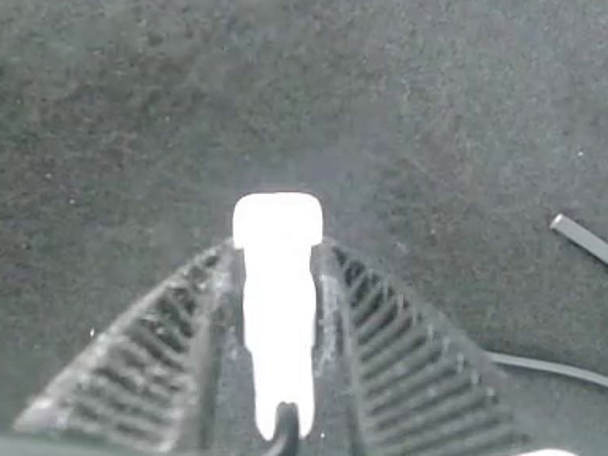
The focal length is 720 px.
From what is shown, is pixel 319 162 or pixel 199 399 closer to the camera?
pixel 199 399

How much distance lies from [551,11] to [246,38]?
81 millimetres

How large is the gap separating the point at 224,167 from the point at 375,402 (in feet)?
0.315

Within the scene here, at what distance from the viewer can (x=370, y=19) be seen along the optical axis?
18.0 centimetres

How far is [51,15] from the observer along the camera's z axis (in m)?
0.173

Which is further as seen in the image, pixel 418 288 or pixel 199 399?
pixel 418 288

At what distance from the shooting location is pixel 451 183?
0.187m

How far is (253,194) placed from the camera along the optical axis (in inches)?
7.19

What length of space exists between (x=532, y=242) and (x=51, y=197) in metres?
0.123

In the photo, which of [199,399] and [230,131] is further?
[230,131]

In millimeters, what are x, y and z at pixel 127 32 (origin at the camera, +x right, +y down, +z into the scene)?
(-43, -48, 175)

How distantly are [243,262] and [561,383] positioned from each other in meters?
0.108

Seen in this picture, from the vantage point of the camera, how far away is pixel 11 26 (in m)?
0.172

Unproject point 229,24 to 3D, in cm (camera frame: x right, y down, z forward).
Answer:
(-1.9, -5.1, 17.7)

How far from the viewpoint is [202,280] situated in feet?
0.405

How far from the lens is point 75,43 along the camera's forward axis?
174 millimetres

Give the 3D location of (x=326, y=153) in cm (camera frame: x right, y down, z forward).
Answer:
(0.6, -1.9, 18.3)

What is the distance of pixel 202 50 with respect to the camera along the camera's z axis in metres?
0.177

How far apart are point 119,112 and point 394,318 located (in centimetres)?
9.7

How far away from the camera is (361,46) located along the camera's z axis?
0.594ft
